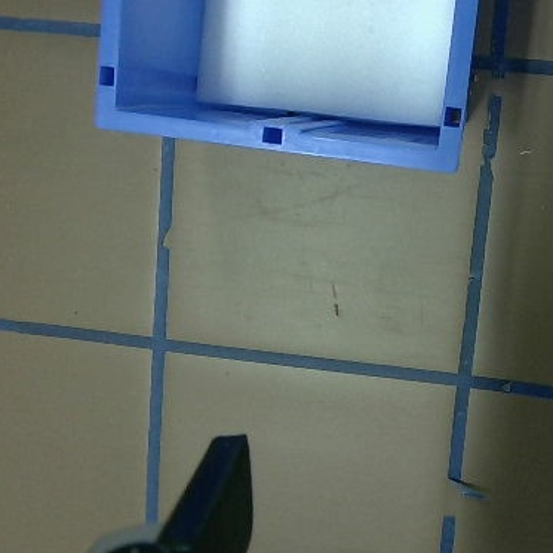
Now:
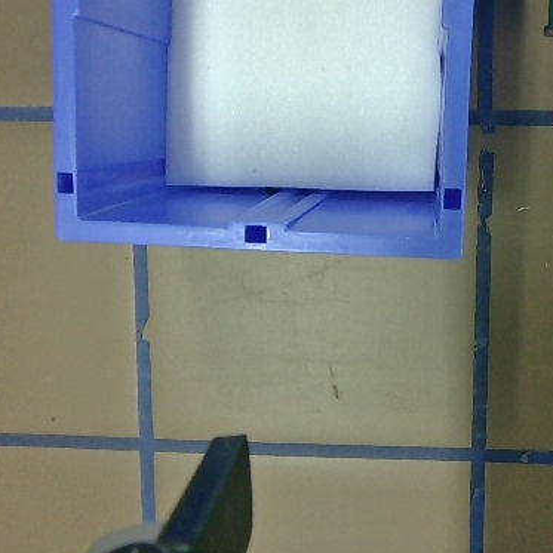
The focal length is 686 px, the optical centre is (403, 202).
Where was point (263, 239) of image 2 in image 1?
[278, 140]
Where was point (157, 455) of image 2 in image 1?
[168, 355]
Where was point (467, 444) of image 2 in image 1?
[454, 369]
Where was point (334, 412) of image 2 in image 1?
[333, 330]
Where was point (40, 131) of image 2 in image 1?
[87, 45]
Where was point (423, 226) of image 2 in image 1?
[426, 146]
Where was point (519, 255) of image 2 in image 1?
[518, 196]
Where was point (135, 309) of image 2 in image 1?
[159, 217]
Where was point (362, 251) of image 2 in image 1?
[367, 158]
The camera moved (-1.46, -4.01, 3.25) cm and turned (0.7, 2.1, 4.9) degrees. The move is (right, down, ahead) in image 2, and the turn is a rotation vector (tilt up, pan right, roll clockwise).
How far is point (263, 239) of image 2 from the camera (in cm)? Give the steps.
In image 1: (278, 140)
Lens distortion: small
Without the rotation = (278, 140) rotated by (-0.7, -2.1, -4.9) degrees = (247, 160)
Disparity in y = 160 - 239 = -79 px
Pixels from centre = 160 - 202 = -42 px
Depth = (focal length × move down - pixels from centre × move ahead) / disparity = (686 × (-4.01) - (-42) × 3.25) / (-79) = (-2750.86 - (-136.5)) / (-79) = -2614.36 / (-79) = 33.1 cm
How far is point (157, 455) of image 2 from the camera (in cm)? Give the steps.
In image 1: (168, 355)
Lens distortion: small
Without the rotation = (168, 355) rotated by (-0.7, -2.1, -4.9) degrees = (153, 387)
Disparity in y = 387 - 455 = -68 px
Pixels from centre = 387 - 202 = 185 px
Depth = (focal length × move down - pixels from centre × move ahead) / disparity = (686 × (-4.01) - 185 × 3.25) / (-68) = (-2750.86 - 601.25) / (-68) = -3352.11 / (-68) = 49.3 cm
